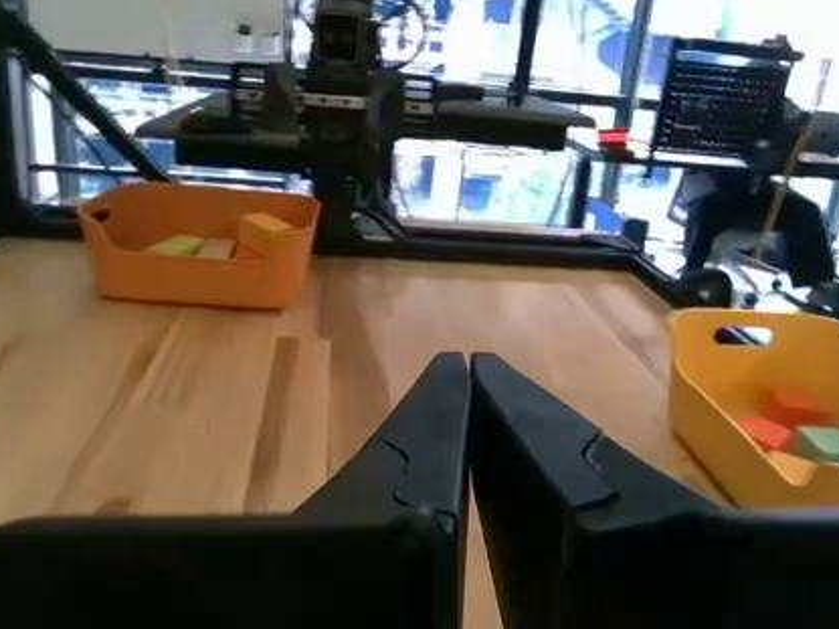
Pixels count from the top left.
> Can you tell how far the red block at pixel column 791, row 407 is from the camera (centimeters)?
44.7 centimeters
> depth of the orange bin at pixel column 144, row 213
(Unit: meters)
0.665 meters
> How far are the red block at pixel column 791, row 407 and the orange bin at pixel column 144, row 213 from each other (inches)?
23.3 inches
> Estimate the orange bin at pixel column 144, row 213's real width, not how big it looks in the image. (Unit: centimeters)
19.1 centimeters
